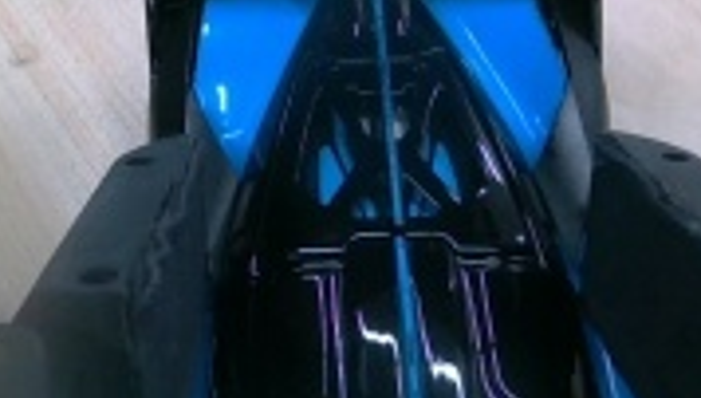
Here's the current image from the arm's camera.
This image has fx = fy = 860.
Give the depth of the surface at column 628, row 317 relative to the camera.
Around 0.083 m.
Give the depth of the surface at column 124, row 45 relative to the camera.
Around 0.159 m.
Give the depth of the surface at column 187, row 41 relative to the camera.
Around 0.111 m.
